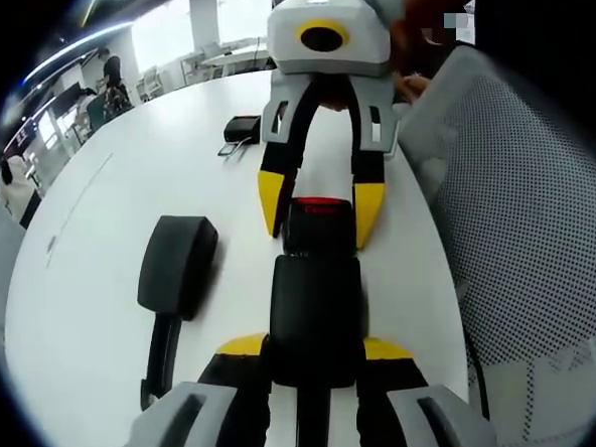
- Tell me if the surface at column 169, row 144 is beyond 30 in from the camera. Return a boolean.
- False
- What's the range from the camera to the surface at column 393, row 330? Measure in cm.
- Approximately 11.7 cm
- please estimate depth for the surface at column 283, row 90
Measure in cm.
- Approximately 14.0 cm
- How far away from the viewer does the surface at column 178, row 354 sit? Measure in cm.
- Approximately 11.0 cm
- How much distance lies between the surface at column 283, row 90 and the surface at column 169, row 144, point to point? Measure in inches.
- Approximately 9.8 in
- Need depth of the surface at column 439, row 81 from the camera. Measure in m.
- Approximately 0.175 m
